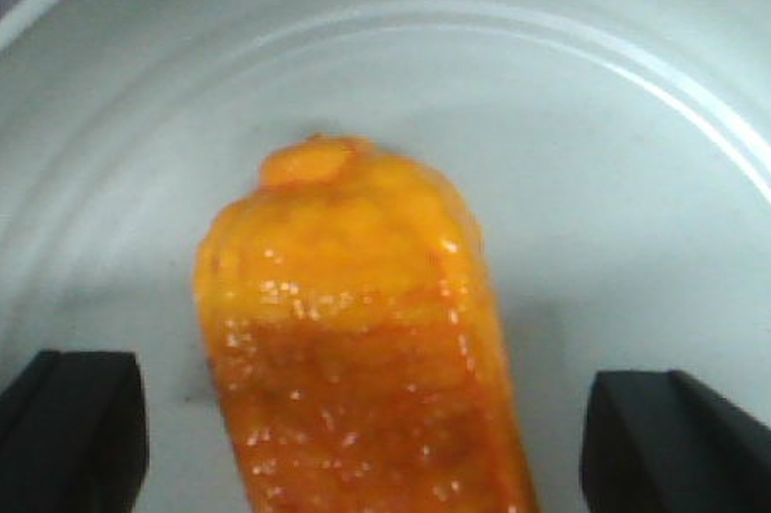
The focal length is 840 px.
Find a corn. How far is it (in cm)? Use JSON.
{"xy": [347, 316], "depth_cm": 11.5}
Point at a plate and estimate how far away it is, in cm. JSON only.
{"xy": [672, 127], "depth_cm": 15.5}
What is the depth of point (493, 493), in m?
0.116
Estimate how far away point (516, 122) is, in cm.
15.4
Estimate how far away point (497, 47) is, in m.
0.152
